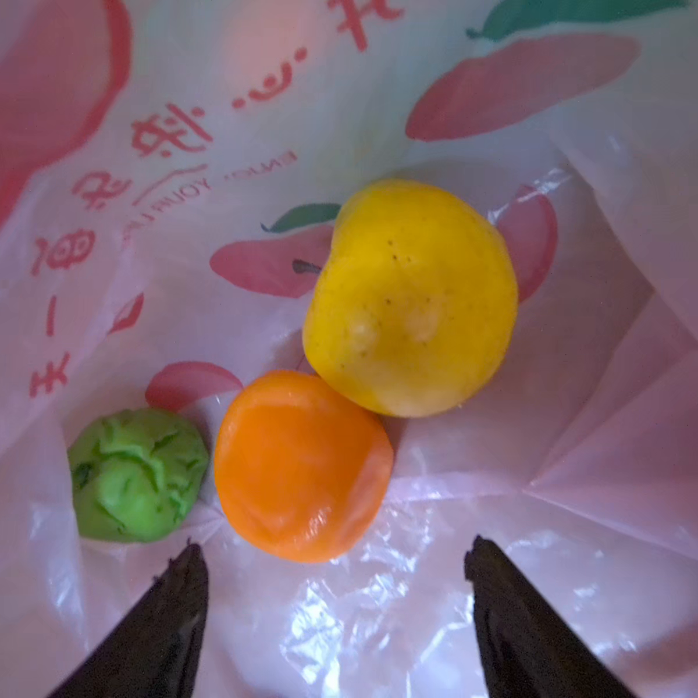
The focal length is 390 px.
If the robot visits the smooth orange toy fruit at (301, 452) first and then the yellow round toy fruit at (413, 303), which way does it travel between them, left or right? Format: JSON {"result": "right"}
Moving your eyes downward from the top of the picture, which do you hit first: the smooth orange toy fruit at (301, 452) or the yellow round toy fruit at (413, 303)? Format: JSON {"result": "the yellow round toy fruit"}
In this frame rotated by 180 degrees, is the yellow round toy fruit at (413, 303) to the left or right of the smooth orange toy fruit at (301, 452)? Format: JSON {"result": "left"}
